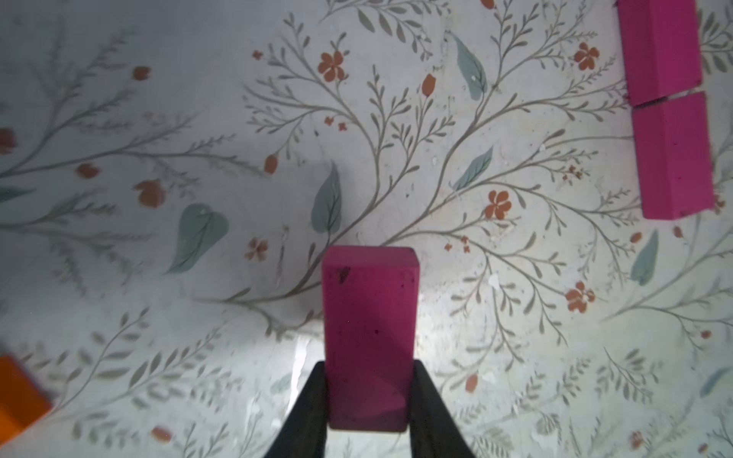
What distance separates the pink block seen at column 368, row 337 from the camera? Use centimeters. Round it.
7cm.
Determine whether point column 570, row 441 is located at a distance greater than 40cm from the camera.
Nope.
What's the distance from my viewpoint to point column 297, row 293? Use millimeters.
123mm.
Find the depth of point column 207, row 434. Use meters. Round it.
0.12m.
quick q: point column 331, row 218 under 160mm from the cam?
Yep.
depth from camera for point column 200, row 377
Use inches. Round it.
5in.
